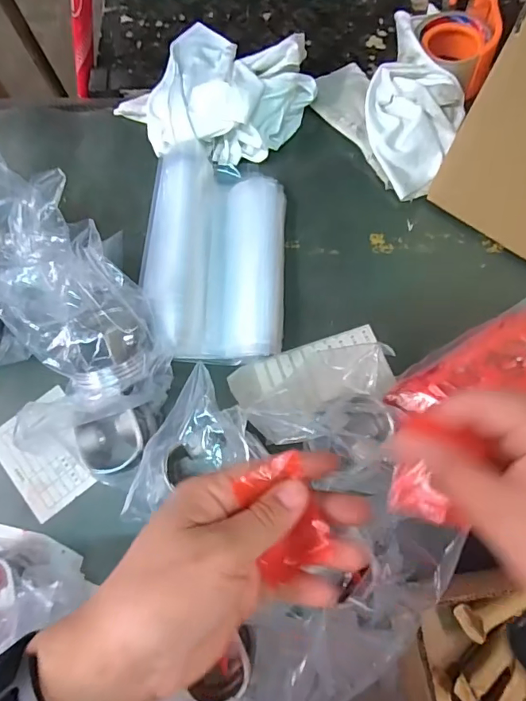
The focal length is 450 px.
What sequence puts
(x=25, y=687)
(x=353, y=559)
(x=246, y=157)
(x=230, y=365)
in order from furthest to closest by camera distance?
1. (x=246, y=157)
2. (x=230, y=365)
3. (x=353, y=559)
4. (x=25, y=687)

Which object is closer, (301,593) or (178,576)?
(178,576)

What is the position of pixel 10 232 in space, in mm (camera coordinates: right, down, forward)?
(-205, -96, 369)

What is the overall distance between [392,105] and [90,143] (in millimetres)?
354

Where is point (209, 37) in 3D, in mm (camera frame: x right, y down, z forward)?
(-69, -403, 586)

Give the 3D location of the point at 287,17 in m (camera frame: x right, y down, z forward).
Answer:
(0.032, -0.436, 0.594)

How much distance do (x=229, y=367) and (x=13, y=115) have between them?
399 mm

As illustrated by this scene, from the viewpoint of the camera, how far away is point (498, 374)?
1.260ft

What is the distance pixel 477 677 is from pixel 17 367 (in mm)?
495

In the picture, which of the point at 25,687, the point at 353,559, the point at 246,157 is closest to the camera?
the point at 25,687

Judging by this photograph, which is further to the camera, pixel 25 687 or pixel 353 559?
pixel 353 559

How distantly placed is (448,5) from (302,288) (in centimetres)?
39.5

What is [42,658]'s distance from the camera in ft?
0.601

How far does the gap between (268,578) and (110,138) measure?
52.2 cm

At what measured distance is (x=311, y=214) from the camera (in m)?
0.510

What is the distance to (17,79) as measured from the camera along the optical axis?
167.4 cm

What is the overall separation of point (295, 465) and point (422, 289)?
0.301m

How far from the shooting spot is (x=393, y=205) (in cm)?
50.9

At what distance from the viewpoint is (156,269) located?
467 mm

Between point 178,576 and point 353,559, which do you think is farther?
point 353,559

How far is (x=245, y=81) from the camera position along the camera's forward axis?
47.9cm

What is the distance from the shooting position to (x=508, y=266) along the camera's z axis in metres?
0.481

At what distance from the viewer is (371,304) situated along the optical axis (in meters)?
0.476
